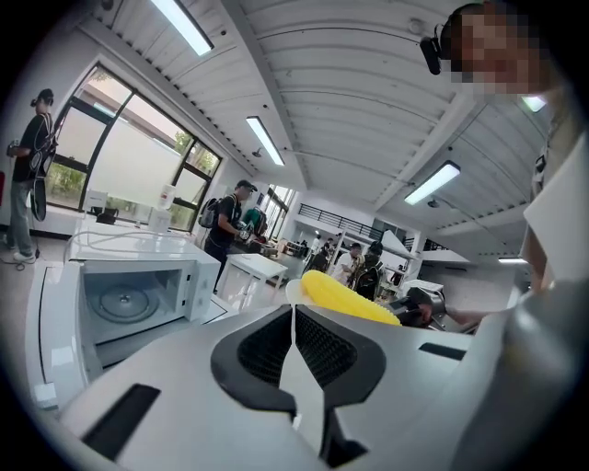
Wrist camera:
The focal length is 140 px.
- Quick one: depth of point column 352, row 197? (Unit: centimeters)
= 352
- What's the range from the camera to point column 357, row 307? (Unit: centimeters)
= 15
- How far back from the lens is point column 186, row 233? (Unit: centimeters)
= 302
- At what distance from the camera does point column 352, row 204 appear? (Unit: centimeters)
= 352
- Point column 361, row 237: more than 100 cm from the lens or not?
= Yes
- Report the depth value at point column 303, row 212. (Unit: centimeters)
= 471
